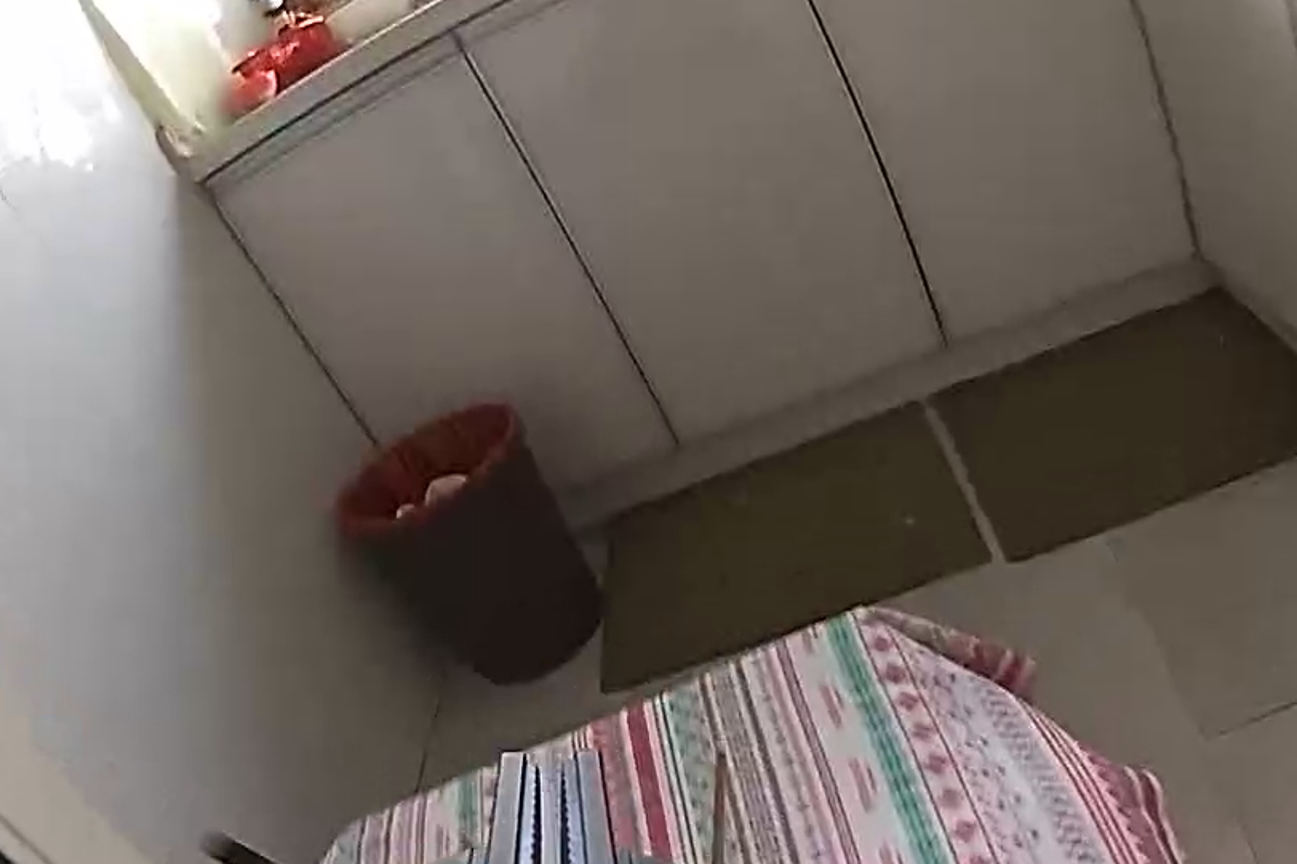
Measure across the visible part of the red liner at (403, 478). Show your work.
Real size ≈ 27.1 cm
Endpoints: (336, 517), (516, 415)
Size in the image = sqrt((516 - 336)^2 + (517 - 415)^2) = 207 px
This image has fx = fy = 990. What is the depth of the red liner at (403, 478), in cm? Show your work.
Depth = focal length * real size / size in the image = 990 * 27.1 / 207 = 129.6 cm
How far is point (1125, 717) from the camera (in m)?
0.796
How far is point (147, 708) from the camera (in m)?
0.863
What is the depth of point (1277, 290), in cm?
91.1
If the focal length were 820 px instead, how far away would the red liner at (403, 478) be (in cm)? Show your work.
Depth = focal length * real size / size in the image = 820 * 27.1 / 207 = 107.4 cm
